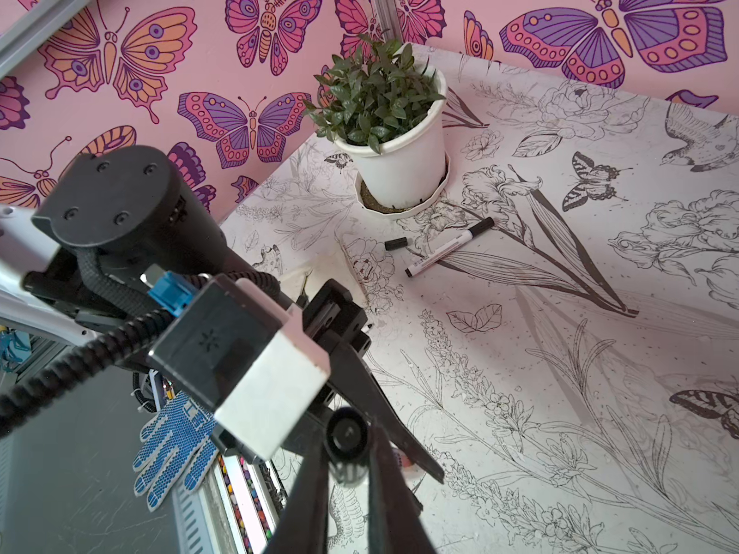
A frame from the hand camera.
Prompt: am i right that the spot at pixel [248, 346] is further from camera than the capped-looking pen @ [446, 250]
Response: No.

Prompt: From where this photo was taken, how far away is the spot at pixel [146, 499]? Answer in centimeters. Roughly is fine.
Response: 44

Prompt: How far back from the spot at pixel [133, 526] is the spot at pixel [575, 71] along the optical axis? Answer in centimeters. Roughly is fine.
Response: 10

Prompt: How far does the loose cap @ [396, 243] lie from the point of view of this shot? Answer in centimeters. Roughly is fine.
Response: 49

